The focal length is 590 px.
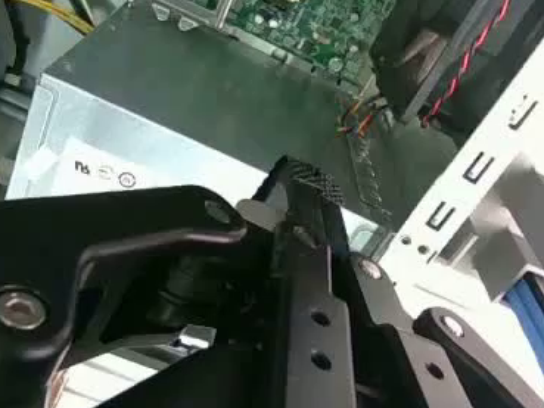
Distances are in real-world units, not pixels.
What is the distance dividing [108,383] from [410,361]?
45.7 cm

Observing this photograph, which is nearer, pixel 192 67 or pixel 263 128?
pixel 263 128

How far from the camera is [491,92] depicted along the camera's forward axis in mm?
192

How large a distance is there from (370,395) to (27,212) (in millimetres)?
60

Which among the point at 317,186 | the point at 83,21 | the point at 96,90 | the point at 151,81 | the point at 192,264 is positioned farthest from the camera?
the point at 83,21

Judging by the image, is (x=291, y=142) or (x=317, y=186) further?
(x=291, y=142)

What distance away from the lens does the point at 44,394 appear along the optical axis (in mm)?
71

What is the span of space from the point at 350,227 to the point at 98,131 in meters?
0.101

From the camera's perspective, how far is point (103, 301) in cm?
9.6

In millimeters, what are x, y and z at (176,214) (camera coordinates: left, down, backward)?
(17, 2, -106)

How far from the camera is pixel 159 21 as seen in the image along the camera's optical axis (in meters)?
0.303

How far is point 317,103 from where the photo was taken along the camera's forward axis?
318 mm

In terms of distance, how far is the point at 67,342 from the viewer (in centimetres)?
7.1

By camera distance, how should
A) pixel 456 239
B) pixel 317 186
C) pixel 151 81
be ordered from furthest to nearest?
pixel 456 239 → pixel 151 81 → pixel 317 186

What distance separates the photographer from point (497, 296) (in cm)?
38.6

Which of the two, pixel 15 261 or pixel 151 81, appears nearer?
pixel 15 261

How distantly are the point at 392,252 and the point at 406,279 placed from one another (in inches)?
0.52

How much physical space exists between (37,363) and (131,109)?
154mm

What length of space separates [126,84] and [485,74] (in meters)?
0.129

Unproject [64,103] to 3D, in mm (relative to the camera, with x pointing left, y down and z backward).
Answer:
(74, -35, -207)

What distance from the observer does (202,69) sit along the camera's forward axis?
0.276 m

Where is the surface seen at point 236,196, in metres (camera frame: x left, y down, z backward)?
(0.014, -0.003, -0.224)

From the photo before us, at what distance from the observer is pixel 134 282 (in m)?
0.104
